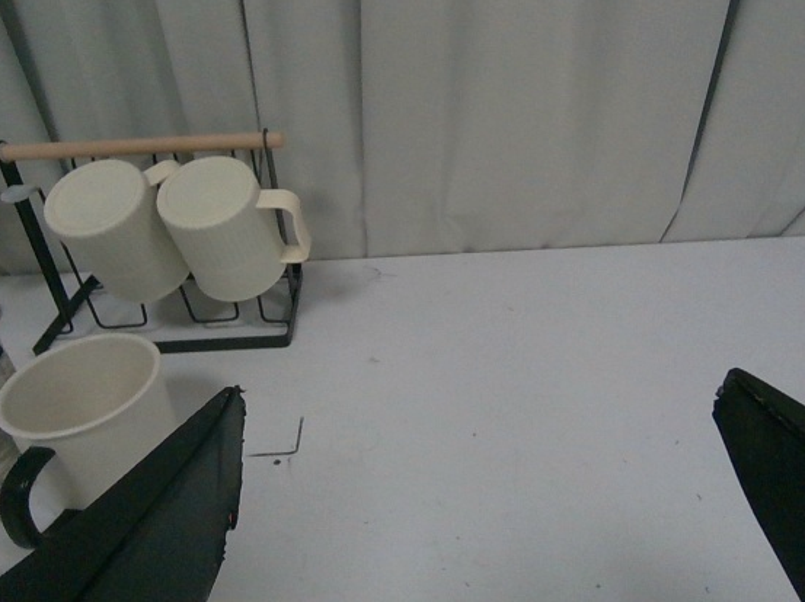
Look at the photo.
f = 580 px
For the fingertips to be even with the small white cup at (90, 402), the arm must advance 21.8cm.
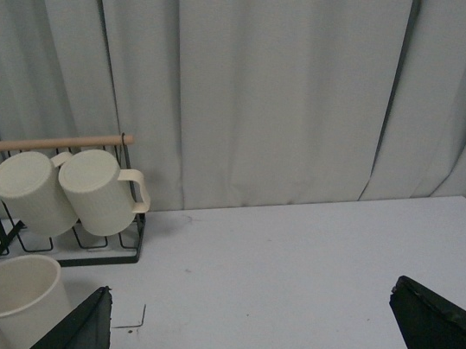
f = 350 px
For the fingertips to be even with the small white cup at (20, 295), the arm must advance 21.8cm.
